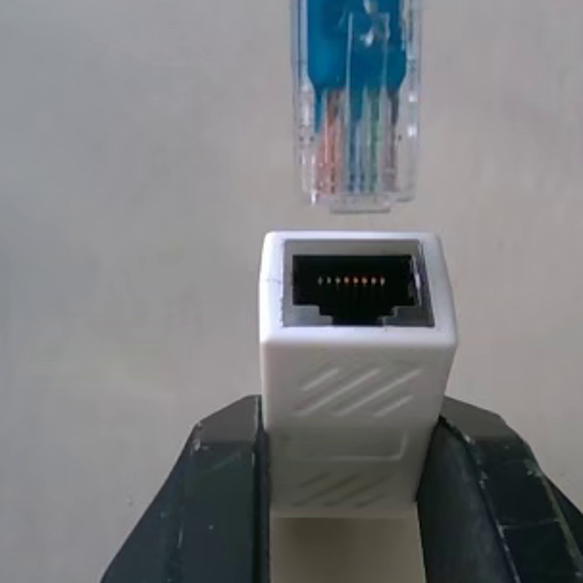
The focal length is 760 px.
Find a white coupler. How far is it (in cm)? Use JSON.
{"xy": [354, 376], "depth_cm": 8.3}
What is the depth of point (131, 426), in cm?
11.6
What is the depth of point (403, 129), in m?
0.083
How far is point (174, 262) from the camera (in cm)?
13.1
